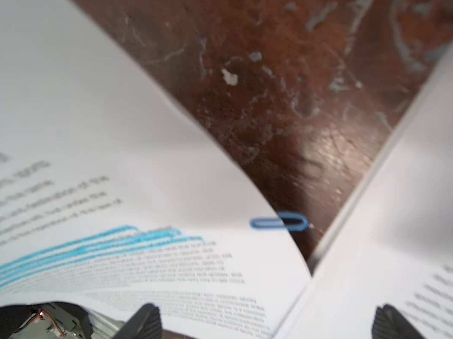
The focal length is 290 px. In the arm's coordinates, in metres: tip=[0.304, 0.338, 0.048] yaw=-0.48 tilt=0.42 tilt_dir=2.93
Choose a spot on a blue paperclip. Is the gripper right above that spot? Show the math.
Blue paperclip: at (278, 223)
Going straight down, the gripper lands at: (301, 232)
Offset right in the image ≈ -0.011 m
Offset up in the image ≈ 0.001 m
Image right, in the arm's axes = (cos(yaw), sin(yaw)) = (cos(-0.48), sin(-0.48)) = (0.887, -0.462)
Image up, in the arm's axes = (-sin(yaw), cos(yaw)) = (0.462, 0.887)
Move = offset right · image right + offset up · image up = -0.011 · (0.887, -0.462) + 0.001 · (0.462, 0.887) = (-0.009, 0.006) m
Goal = tip + move = (0.304, 0.338) + (-0.009, 0.006) = (0.295, 0.344) m
Length of the move = √((-0.009)² + 0.006²) = 0.011 m
Lined up (within 0.02 m)? 0.011 < 0.02, so yes
